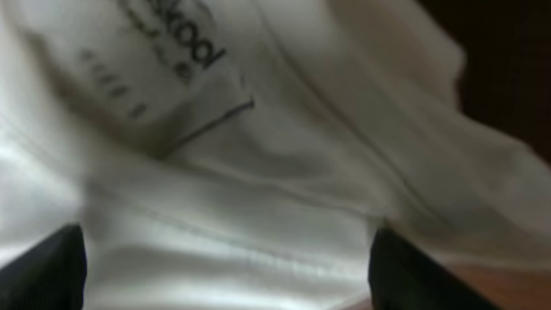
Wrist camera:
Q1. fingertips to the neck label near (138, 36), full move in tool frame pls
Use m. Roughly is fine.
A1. 0.02 to the left, then 0.04 up, then 0.03 forward

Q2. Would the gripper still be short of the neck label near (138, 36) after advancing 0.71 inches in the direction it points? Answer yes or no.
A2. yes

